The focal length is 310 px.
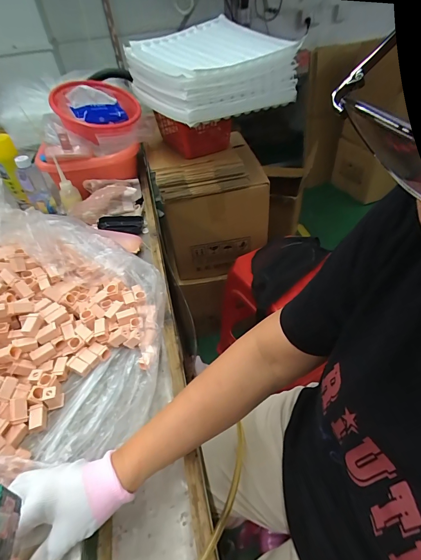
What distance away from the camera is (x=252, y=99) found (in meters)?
0.72

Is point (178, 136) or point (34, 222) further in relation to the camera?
point (178, 136)

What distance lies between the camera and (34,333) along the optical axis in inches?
20.37

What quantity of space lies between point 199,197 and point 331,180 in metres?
1.38

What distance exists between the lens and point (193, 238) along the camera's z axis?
3.222ft

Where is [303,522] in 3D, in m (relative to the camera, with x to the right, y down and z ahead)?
(0.106, 0.276, 0.355)

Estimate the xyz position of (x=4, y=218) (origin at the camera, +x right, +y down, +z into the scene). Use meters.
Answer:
(-0.384, -0.116, 0.583)

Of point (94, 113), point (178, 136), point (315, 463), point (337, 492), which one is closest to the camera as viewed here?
point (337, 492)

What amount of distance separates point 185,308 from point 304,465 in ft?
2.70

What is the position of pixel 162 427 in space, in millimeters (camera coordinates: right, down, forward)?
(-54, 168, 355)

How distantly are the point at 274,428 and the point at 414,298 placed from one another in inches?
13.50

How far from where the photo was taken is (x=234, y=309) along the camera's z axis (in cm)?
119.2

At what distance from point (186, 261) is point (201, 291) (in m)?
0.14

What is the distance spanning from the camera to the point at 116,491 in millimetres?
322

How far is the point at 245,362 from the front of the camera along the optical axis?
1.240ft

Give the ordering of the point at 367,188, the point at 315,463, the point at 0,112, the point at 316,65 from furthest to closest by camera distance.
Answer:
the point at 367,188, the point at 316,65, the point at 0,112, the point at 315,463

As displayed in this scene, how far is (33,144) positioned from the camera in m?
1.19

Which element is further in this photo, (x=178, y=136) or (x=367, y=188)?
(x=367, y=188)

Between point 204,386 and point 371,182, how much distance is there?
183.6cm

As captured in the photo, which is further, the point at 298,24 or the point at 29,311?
the point at 298,24

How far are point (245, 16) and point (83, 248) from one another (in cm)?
174.8

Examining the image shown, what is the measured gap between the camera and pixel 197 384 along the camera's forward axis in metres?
0.38

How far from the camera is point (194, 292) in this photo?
44.17 inches
